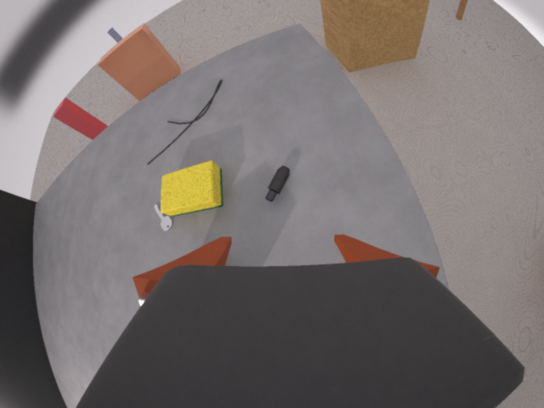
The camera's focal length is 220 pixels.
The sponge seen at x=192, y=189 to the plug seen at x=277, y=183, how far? The distance separating the sponge seen at x=192, y=189 and the plug seen at x=277, y=183 is roughly 11.4 centimetres.
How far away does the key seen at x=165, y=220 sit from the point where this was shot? From the viewpoint of this photo, the key seen at x=165, y=220 is 31.5 centimetres away.
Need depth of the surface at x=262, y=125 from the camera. The surface at x=262, y=125 is at a depth of 31.6 centimetres.
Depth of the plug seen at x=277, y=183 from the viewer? The distance between the lens and the plug seen at x=277, y=183 is 26.9 centimetres.
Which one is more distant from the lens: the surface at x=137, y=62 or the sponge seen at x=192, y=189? Comparing how far the surface at x=137, y=62 and the sponge seen at x=192, y=189 are from the camera, the farther is the surface at x=137, y=62.
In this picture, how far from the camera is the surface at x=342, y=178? From the look of it, the surface at x=342, y=178 is 26.6 centimetres from the camera.
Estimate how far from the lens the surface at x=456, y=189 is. The surface at x=456, y=189 appears at a camera distance of 88.8 centimetres.
